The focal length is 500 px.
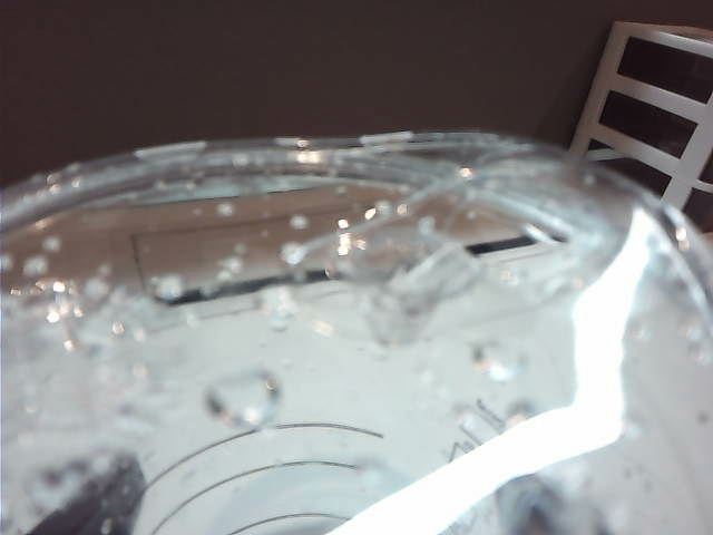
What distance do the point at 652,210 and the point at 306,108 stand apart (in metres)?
0.317

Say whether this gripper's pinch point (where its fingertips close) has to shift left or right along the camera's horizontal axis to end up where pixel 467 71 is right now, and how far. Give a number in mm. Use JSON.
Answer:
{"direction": "right", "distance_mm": 99}

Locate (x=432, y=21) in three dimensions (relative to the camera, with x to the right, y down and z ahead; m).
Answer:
(0.053, -0.197, 0.405)

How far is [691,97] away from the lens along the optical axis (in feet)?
1.419

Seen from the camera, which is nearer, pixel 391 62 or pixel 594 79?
pixel 391 62

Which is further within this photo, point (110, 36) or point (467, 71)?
point (467, 71)

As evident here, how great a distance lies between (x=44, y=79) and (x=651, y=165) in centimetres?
49.6

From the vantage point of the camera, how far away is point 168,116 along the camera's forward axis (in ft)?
1.215

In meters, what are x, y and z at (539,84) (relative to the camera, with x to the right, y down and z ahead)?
(0.167, -0.177, 0.487)

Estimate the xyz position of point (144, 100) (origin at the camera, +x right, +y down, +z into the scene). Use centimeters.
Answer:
(-15.6, -11.8, 35.7)

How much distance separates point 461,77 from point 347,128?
0.371 feet

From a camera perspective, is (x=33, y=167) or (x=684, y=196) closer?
(x=33, y=167)

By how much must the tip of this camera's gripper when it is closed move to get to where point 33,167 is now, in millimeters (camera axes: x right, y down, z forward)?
(-223, -109, 261)

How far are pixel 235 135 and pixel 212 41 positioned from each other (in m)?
0.071

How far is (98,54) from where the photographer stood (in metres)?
0.328

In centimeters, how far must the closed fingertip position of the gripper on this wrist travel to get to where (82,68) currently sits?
33.7

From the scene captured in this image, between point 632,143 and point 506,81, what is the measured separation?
137 millimetres

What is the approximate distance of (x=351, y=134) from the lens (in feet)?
1.444

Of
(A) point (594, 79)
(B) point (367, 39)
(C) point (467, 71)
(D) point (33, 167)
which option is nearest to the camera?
(D) point (33, 167)

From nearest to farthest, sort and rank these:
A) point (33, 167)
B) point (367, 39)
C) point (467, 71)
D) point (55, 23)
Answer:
point (55, 23) → point (33, 167) → point (367, 39) → point (467, 71)

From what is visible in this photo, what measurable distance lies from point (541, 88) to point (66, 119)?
0.409 meters

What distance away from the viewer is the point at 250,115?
15.51 inches

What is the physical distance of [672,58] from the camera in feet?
1.456

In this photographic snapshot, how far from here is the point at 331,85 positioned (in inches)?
15.94

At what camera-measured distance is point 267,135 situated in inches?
16.16

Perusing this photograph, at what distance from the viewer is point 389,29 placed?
39.5 centimetres
